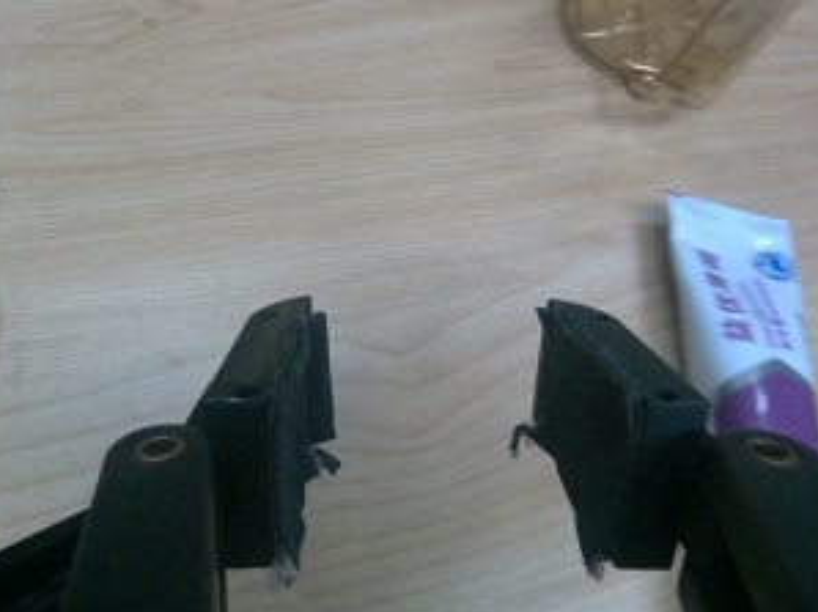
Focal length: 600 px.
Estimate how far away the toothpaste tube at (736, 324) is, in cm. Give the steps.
True span ≈ 3.8 cm
Opposite edges: (683, 333), (803, 315)
Span in pixels = √((803 - 683)² + (333 - 315)²) = 121 px
Distance from the camera = focal length · true span / span in pixels = 600 · 3.8 / 121 = 18.8 cm
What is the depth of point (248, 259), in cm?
18.8
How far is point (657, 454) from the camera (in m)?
0.07
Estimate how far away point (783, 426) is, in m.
0.15
